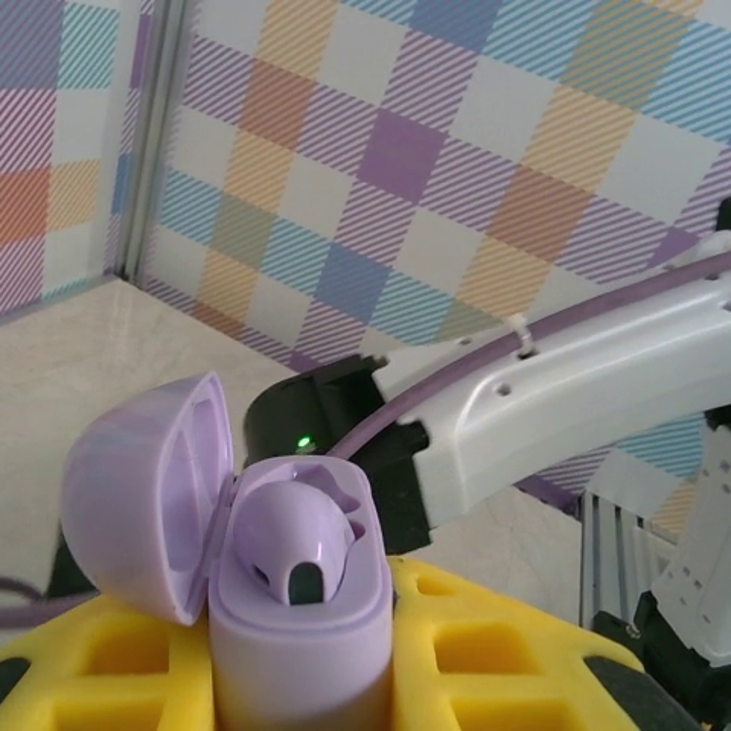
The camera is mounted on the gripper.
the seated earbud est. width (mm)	14
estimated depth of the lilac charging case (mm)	57
